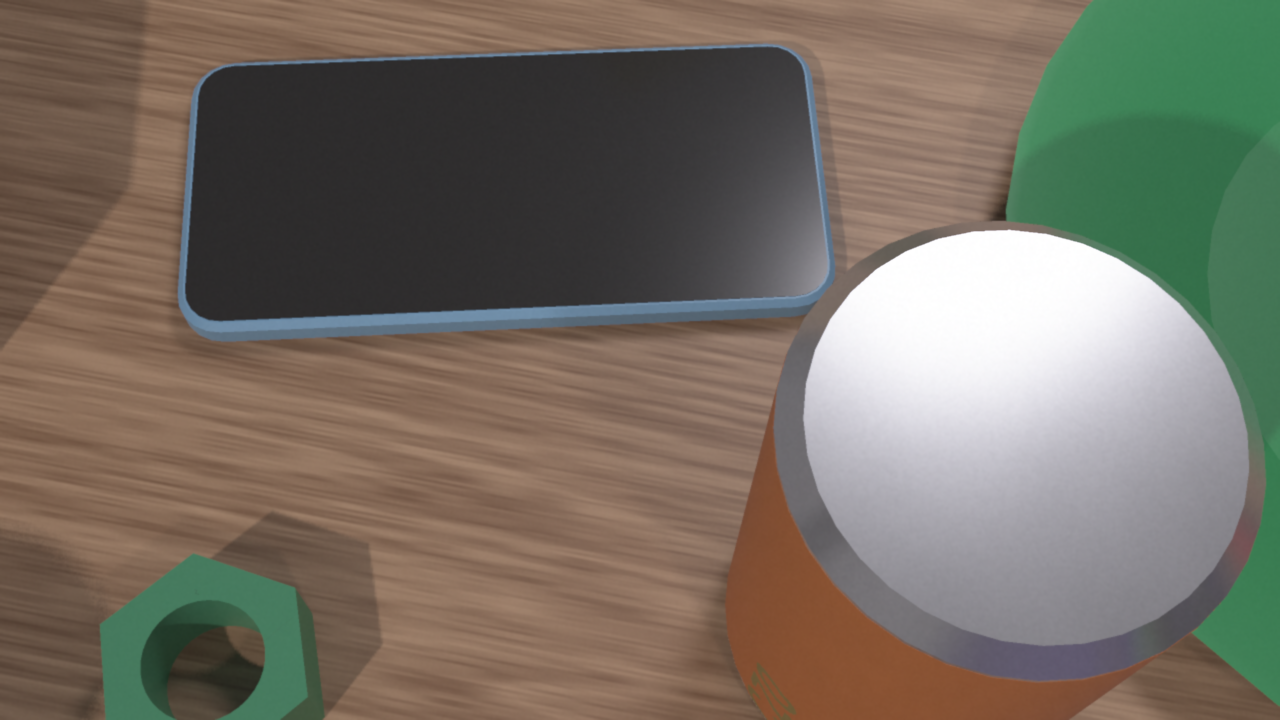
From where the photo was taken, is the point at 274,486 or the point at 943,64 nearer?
the point at 274,486

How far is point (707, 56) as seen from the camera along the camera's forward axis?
0.377 metres

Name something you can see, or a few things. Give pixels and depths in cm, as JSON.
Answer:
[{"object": "nut", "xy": [197, 611], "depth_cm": 31.2}]

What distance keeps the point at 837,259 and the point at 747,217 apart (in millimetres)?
24

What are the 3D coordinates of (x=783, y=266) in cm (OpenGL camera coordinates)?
(3.3, 2.1, -35.3)

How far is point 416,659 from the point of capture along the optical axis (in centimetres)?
32.3

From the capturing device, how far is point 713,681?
12.69 inches

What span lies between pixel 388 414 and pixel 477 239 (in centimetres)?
4.5

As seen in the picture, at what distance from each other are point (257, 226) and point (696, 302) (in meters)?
0.103

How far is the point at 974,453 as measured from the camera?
226 mm

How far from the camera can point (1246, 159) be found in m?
0.373

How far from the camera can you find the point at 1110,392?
23.1cm

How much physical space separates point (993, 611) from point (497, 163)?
18.7 centimetres

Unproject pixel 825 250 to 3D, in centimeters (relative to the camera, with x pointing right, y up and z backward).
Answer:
(4.3, 2.5, -35.5)

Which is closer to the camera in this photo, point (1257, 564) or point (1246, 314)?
point (1257, 564)

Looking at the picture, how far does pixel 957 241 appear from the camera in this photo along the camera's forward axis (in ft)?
0.790

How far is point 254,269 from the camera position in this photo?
0.350m

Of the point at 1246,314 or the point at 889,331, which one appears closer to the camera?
the point at 889,331
